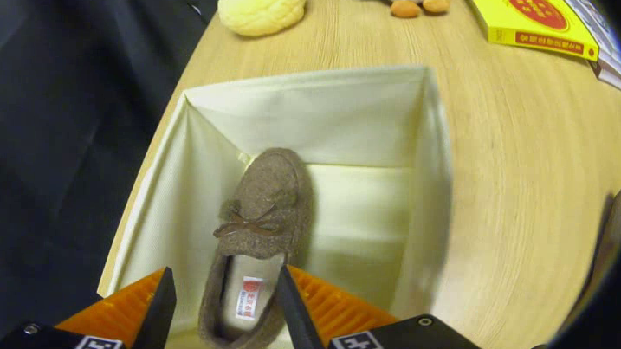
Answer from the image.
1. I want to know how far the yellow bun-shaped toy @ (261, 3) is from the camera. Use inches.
That's 14.8 inches.
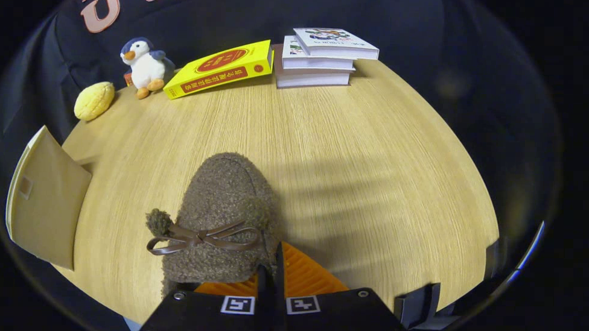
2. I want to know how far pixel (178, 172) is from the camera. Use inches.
That's 9.7 inches.
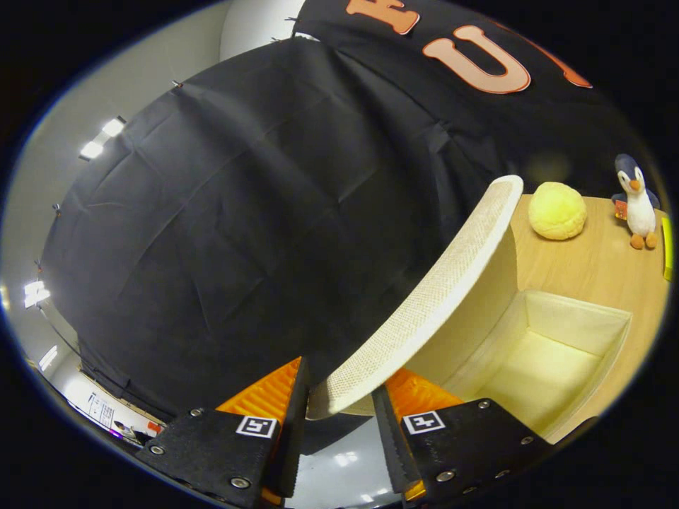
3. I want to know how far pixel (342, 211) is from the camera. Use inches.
That's 30.1 inches.
